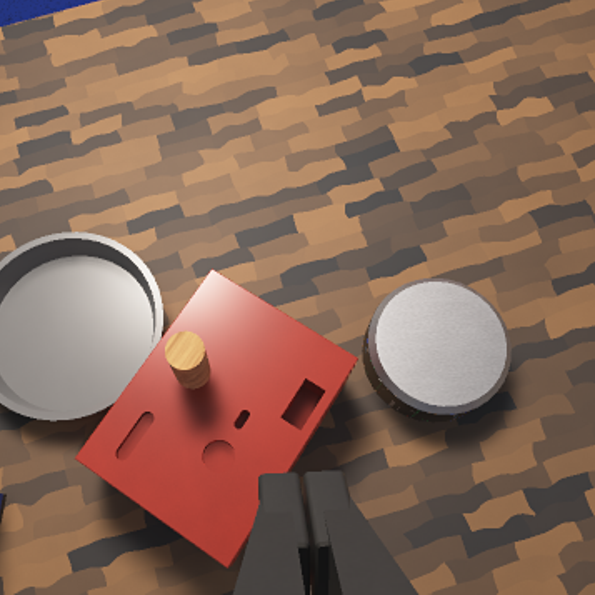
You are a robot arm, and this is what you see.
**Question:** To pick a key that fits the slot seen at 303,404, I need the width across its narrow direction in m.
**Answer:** about 0.013 metres

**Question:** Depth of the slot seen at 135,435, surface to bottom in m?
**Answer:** about 0.005 metres

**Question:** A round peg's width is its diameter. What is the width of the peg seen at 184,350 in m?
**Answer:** about 0.020 metres

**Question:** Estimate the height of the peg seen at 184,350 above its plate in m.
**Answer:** about 0.044 metres

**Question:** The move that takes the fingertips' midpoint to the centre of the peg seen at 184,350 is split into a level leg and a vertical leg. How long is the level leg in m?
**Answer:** about 0.095 metres

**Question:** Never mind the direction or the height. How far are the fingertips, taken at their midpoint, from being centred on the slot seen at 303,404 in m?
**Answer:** about 0.067 metres

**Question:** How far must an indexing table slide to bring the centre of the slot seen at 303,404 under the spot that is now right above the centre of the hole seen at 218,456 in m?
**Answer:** about 0.053 metres

